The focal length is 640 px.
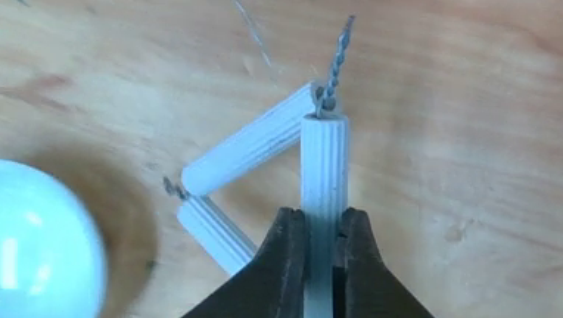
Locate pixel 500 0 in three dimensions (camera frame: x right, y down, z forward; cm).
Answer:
(6.6, -4.8, 18.4)

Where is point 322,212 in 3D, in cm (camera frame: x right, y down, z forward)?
(0.9, 1.1, 13.2)

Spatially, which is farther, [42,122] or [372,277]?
[42,122]

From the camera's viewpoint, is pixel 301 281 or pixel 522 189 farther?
pixel 522 189

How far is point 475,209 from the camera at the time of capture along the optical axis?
7.48 inches

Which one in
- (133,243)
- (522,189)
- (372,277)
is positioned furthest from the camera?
(133,243)

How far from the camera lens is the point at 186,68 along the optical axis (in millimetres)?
200

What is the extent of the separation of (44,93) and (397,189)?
114 mm

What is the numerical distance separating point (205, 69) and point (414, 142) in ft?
0.22

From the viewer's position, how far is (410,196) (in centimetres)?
19.3

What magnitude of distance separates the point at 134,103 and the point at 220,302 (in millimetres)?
124

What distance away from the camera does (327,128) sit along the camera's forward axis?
0.12m

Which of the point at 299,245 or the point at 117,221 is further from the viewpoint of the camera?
the point at 117,221

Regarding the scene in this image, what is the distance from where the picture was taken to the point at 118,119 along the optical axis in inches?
8.07

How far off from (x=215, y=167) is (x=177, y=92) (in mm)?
46

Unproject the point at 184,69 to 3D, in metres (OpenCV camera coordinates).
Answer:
(-0.029, -0.028, 0.200)

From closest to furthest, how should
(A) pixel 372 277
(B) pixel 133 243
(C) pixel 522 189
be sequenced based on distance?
(A) pixel 372 277
(C) pixel 522 189
(B) pixel 133 243

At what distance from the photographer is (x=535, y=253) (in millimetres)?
188

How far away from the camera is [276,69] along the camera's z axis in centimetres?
19.6

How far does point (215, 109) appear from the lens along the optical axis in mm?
200

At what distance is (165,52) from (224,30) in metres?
0.02

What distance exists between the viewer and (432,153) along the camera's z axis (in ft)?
0.62

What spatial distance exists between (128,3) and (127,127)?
0.126 feet
